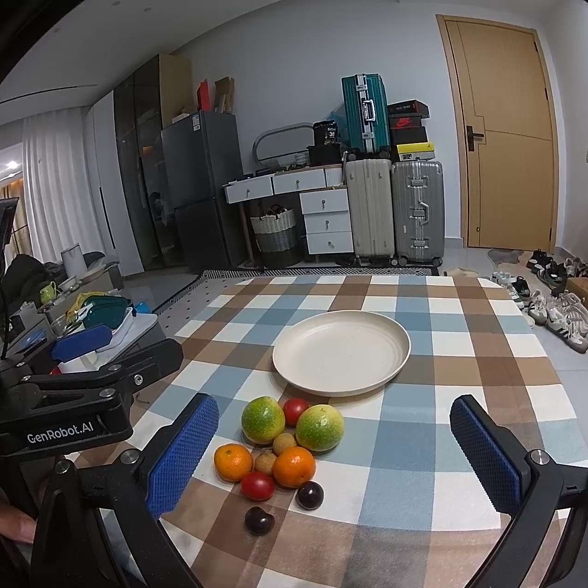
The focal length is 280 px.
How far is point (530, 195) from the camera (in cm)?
227.1
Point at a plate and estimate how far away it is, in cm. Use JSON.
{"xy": [342, 352], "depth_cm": 42.0}
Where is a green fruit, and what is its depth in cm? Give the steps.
Pixel: (264, 419)
Edge pixels: (245, 405), (278, 435)
Size in pixels = √((278 - 245)² + (435 - 405)²) = 45 px
Real size ≈ 4.5 cm
Depth = focal length · real size / size in pixels = 280 · 4.5 / 45 = 28.0 cm
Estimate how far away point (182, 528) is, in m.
0.19
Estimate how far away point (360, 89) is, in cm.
171.3
